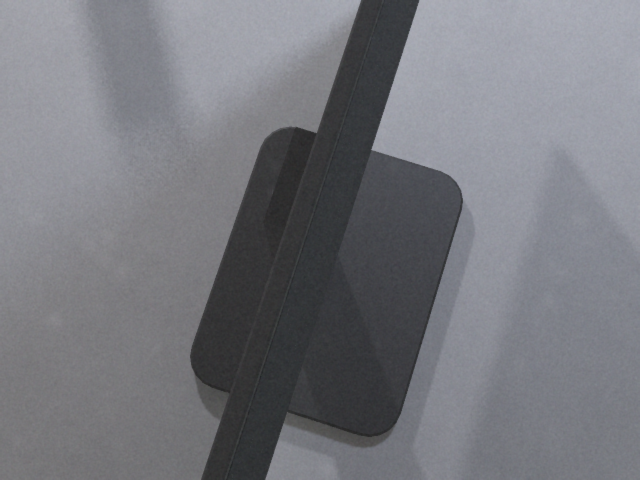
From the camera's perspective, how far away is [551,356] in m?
0.806

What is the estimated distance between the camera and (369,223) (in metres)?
0.817

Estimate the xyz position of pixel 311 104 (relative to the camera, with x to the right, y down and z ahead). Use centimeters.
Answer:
(-0.7, -11.2, 84.8)

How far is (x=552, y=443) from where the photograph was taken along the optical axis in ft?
2.600

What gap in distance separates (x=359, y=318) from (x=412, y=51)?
0.230 meters

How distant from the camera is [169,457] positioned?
31.08 inches

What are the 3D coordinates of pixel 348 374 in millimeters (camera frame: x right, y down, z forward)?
(22, 104, 793)

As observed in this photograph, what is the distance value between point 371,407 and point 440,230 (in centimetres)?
15.0

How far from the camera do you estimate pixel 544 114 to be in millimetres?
847

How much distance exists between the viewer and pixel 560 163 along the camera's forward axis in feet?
2.749

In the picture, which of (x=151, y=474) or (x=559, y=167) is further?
(x=559, y=167)

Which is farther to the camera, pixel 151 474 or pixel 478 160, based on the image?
pixel 478 160

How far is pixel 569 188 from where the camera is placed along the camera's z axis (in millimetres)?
834

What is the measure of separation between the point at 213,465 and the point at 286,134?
0.493 m

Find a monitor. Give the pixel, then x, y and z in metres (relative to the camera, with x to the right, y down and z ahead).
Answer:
(364, 279), at (0.035, 0.031, 0.808)

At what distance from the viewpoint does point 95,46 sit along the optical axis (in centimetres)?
85.8

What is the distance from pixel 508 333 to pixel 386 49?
344 mm
